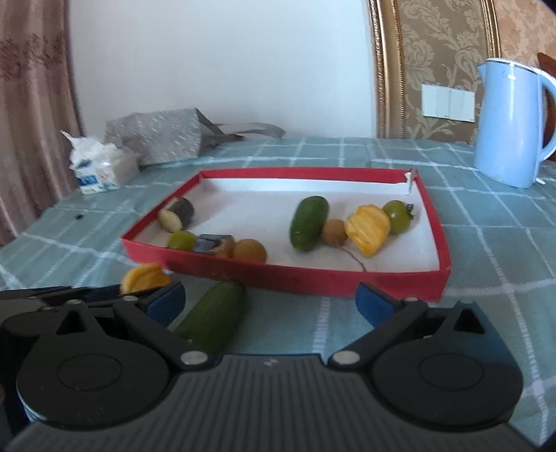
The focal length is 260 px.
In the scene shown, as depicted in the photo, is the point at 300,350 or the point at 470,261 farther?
the point at 470,261

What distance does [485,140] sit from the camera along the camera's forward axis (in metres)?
0.348

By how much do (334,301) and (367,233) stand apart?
0.069 meters

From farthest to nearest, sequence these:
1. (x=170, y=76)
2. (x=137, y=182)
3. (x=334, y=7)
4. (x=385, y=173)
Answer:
(x=170, y=76) → (x=334, y=7) → (x=137, y=182) → (x=385, y=173)

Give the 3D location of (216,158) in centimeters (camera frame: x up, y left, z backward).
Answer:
(13.3, 11.6, -54.6)

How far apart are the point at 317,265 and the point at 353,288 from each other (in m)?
0.052

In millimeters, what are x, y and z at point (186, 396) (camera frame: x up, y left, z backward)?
(-36, 17, -42)

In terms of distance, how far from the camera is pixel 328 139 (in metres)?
0.586

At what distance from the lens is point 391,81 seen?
54.8cm

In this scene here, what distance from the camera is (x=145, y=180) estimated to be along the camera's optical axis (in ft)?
1.658

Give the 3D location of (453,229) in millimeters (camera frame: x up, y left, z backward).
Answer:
(-11, -215, -247)

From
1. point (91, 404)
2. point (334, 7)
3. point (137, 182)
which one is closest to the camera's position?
point (91, 404)

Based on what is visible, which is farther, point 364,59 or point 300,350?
point 364,59

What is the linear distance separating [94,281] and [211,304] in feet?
0.568

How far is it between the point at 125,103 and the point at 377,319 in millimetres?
1111

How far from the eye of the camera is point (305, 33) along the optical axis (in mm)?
615

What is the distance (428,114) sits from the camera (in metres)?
0.566

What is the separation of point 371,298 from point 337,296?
0.302ft

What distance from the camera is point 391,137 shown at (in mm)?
623

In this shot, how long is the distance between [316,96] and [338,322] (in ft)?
2.302

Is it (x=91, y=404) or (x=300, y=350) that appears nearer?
(x=91, y=404)

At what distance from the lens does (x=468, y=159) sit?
0.425 metres

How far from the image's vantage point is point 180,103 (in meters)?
0.816
